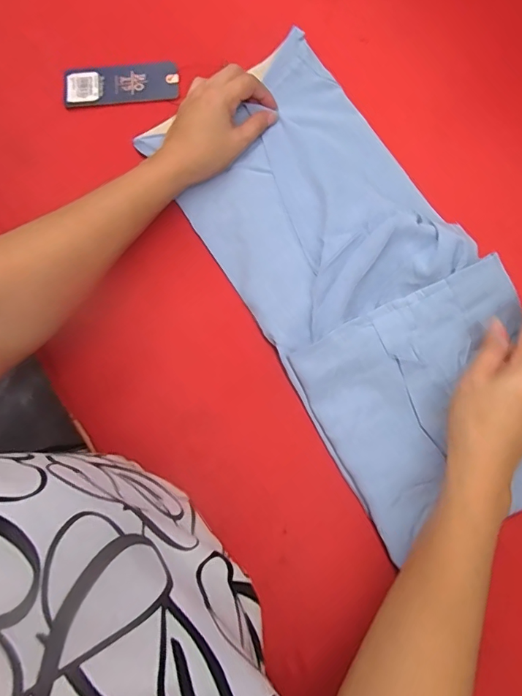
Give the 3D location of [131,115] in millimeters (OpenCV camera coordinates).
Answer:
(-139, -254, 470)

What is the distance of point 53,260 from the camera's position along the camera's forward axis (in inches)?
14.22

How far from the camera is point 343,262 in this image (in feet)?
1.264

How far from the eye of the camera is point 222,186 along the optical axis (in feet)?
1.413

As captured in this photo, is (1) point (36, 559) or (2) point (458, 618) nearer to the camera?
(1) point (36, 559)

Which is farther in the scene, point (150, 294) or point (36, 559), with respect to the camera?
point (150, 294)

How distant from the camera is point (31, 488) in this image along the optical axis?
0.804 feet

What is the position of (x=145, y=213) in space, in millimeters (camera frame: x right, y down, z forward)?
(-103, -125, 405)

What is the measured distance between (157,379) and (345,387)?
18.0 cm

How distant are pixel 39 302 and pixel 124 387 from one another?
0.113 m

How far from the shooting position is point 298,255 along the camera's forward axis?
0.397m

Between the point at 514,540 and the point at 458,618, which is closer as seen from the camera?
the point at 458,618

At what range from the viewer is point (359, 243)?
1.259 feet

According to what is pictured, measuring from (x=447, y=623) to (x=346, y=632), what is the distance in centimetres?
12.6

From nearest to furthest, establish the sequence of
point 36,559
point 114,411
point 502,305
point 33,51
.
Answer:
point 36,559
point 502,305
point 114,411
point 33,51

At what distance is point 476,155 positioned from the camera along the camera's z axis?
1.534ft

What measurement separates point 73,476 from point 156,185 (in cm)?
25.6

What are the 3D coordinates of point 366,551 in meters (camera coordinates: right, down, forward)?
(0.094, 0.173, 0.397)

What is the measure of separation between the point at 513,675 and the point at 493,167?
0.485m

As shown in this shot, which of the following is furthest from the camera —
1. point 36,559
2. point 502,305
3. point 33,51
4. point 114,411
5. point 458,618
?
point 33,51

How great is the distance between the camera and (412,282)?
1.222 ft

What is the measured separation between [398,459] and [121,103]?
1.492ft

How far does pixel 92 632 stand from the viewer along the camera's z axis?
222 mm
